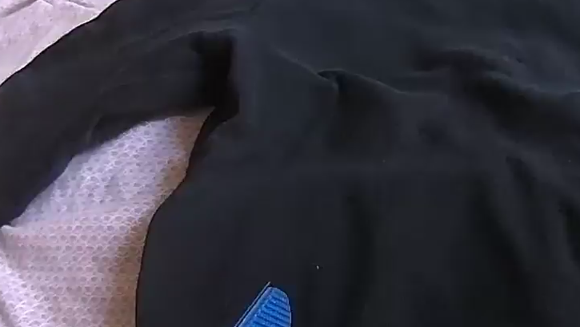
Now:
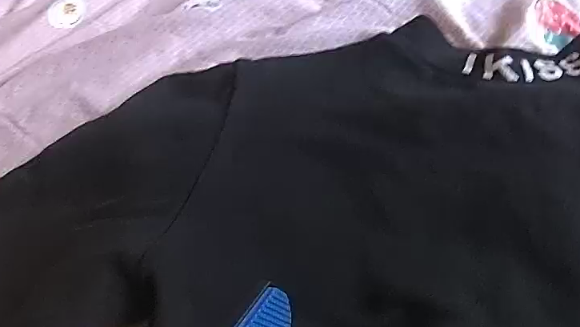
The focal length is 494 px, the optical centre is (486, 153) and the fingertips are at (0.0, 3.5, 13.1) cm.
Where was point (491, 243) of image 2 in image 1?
[524, 23]
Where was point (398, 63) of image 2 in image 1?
out of view
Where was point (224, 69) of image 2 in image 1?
out of view
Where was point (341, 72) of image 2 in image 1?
out of view
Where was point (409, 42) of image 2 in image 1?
out of view
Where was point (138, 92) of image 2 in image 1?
out of view
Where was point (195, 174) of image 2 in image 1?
out of view
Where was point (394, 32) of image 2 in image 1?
out of view
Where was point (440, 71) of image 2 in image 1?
out of view
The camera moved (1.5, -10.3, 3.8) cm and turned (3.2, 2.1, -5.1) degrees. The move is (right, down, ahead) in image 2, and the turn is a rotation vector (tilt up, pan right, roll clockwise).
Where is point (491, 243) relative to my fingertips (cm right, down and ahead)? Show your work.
Same point in image 1: (524, 23)
Lens distortion: small
Corrected for the turn = (524, 23) rotated by (-3.2, -2.1, 5.1) degrees = (515, 55)
Shift in y = 55 − 243 = -188 px
Pixels from centre = 55 − 153 = -98 px
Depth = (focal length × move down − pixels from centre × move ahead) ÷ shift = (494 × (-10.3) − (-98) × 3.8) ÷ (-188) = (-5088.2 − (-372.4)) ÷ (-188) = -4715.8 ÷ (-188) = 25.1 cm
Right of the camera = (x − centre x) × depth ÷ focal length = (491 − 486) × 25.1 ÷ 494 = 0.3 cm
Down from the camera = (y − centre y) × depth ÷ focal length = (243 − 153) × 25.1 ÷ 494 = 4.6 cm
From the fingertips = (right, down, depth) − fingertips = (0.3, 4.6, 25.1) − (0.0, 3.5, 13.1) = (0.3, 1.1, 12.0) cm
Would the fingertips close on that exact spot? no
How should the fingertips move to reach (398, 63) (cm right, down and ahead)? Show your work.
Same point in image 1: out of view, so can't triangulate
Depth by eye ≈ 30.3 cm
Right of the camera ≈ -5.5 cm
Down from the camera ≈ -5.7 cm
From the fingertips = (right, down, depth) − fingertips = (-5.5, -5.7, 30.3) − (0.0, 3.5, 13.1) = (-5.5, -9.2, 17.2) cm
Would the fingertips close on that exact spot? no
